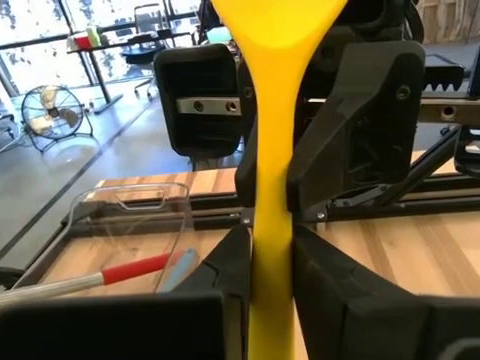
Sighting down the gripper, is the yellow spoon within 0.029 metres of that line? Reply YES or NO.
NO
